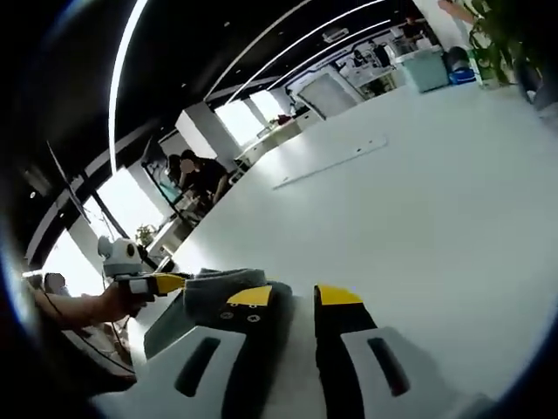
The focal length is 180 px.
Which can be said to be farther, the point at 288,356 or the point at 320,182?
the point at 320,182

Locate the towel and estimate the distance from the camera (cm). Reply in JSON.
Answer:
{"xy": [209, 286], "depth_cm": 13.0}

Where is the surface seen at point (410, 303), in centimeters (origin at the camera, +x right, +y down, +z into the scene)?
(8.4, 7.0, 9.4)

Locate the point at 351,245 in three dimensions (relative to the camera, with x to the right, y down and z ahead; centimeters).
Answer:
(6.2, 4.3, 17.5)

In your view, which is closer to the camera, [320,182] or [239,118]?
[320,182]

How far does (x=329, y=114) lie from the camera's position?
1156mm

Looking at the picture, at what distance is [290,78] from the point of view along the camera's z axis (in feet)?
18.299

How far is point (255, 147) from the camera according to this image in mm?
3199

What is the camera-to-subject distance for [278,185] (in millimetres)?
466

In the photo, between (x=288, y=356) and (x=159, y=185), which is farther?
(x=159, y=185)

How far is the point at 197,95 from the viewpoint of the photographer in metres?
3.463

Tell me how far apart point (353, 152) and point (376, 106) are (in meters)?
0.355

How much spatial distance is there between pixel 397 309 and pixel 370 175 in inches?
7.84

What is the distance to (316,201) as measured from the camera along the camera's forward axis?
292 mm

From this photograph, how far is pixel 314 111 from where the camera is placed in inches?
46.81

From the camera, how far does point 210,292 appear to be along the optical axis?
0.128 m

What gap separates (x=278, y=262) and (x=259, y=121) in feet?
20.187

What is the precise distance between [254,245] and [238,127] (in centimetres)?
551.1
